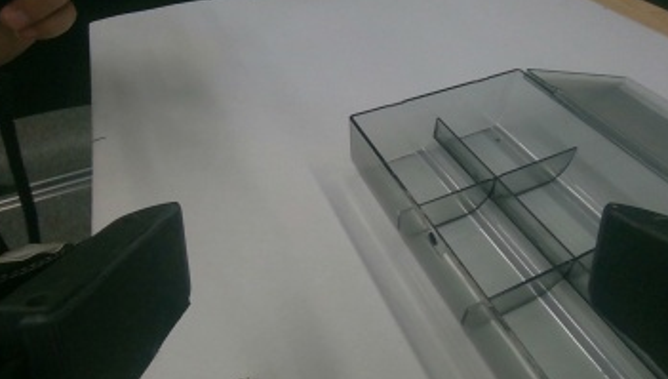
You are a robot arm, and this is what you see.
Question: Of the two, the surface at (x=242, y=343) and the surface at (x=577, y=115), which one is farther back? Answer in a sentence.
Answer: It's the surface at (x=577, y=115).

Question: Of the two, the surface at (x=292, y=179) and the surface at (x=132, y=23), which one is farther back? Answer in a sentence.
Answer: It's the surface at (x=132, y=23).

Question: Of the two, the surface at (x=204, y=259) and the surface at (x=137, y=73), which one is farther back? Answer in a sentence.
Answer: It's the surface at (x=137, y=73).

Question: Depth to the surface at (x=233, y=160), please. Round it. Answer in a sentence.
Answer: The surface at (x=233, y=160) sits about 0.28m away.

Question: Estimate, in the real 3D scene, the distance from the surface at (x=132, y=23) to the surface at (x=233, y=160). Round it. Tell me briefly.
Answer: Just about 0.25m.

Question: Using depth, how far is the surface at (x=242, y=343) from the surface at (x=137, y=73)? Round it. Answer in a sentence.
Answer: They're about 0.27m apart.

